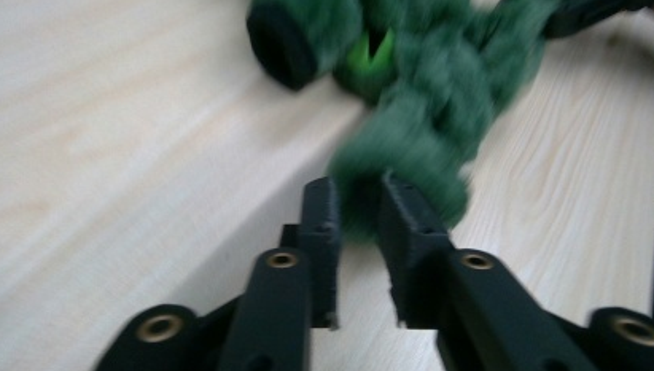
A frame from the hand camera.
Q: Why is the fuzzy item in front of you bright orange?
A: It isn't orange; the fuzzy item is dark green.
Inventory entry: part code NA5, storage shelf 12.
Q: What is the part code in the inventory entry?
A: The part code is NA5.
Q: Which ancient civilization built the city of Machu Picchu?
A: Machu Picchu was built by the Inca civilization in the 15th century.
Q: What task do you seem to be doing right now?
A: I seem to be grasping or manipulating a soft, fuzzy item with my gripper.
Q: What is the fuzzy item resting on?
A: It is resting on a light surface with a wood-grain look.
Q: how far is point (x=414, y=352) from the fuzzy green fabric at (x=420, y=113) in real life
Measure in mm.
A: 97
